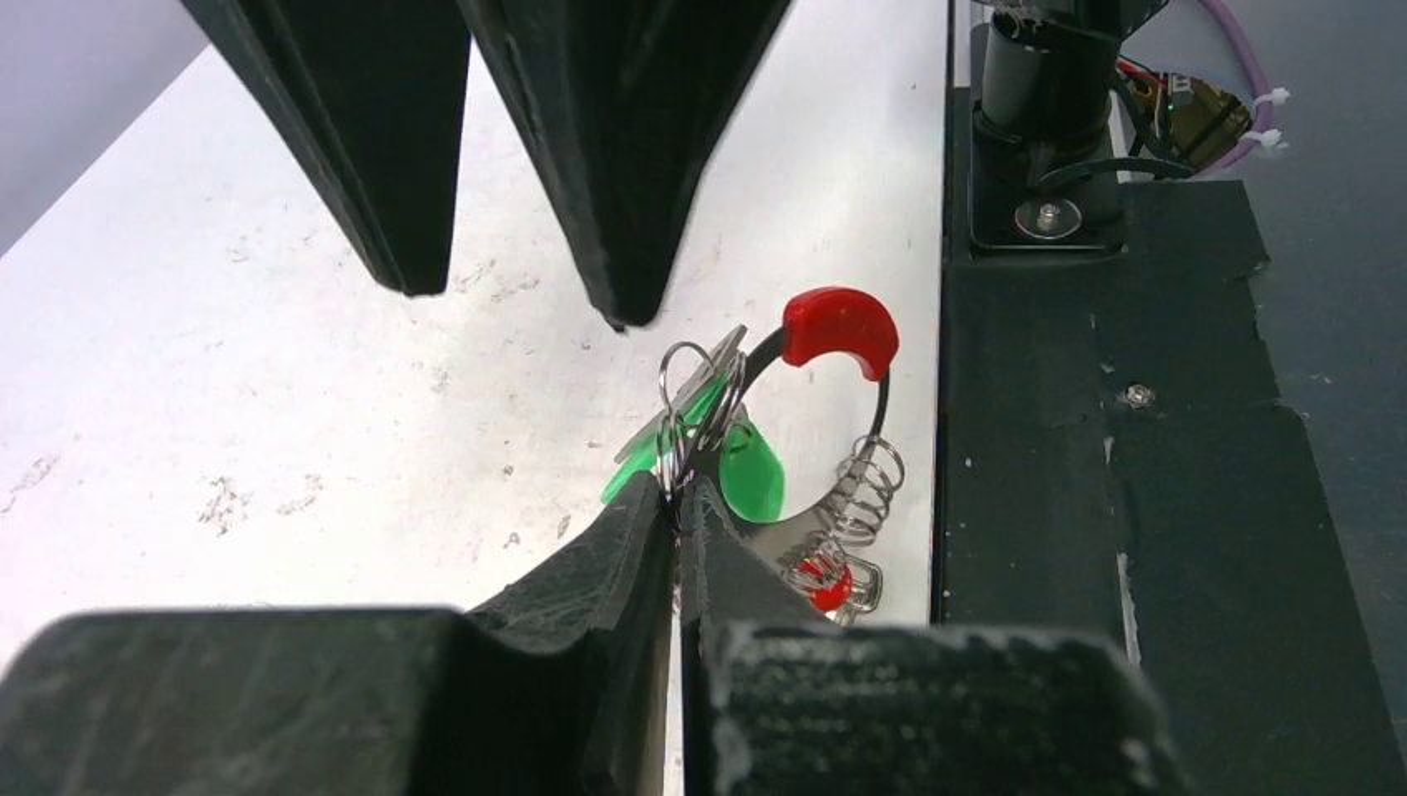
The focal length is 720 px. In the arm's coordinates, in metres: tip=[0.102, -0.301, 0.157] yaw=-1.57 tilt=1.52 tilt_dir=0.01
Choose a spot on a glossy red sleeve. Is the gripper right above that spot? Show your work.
Glossy red sleeve: pixel (837, 324)
Spot straight below the gripper: (675, 488)
Gap right in the image ≈ 0.037 m
Gap up in the image ≈ 0.045 m
Image right, in the arm's axes = (cos(yaw), sin(yaw)) = (cos(-1.57), sin(-1.57)) = (0.001, -1.000)
Image up, in the arm's axes = (-sin(yaw), cos(yaw)) = (1.000, 0.001)
Move = gap right × image right + gap up × image up = 0.037 × (0.001, -1.000) + 0.045 × (1.000, 0.001) = (0.045, -0.037) m
New position = tip + move = (0.102, -0.301) + (0.045, -0.037) = (0.147, -0.338) m
Distance to move = √(0.045² + (-0.037)²) = 0.058 m
Lined up (within 0.02 m)? 0.058 ≥ 0.02, so no
